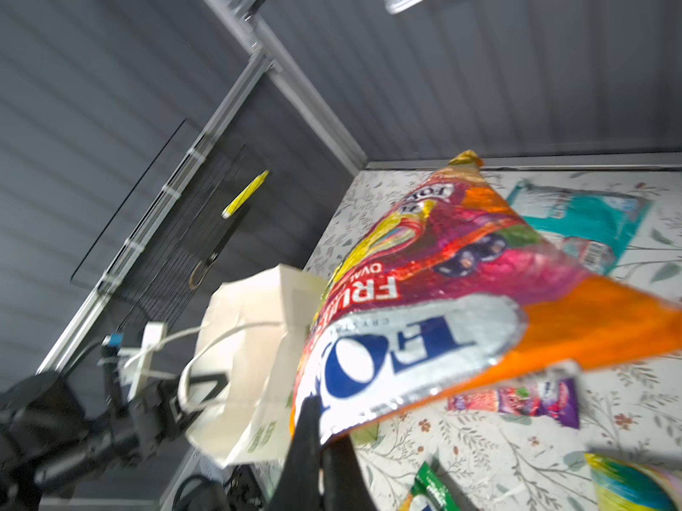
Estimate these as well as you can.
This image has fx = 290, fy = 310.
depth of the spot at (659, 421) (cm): 31.7
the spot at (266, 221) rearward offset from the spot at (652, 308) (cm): 67.0
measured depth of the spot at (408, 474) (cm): 41.9
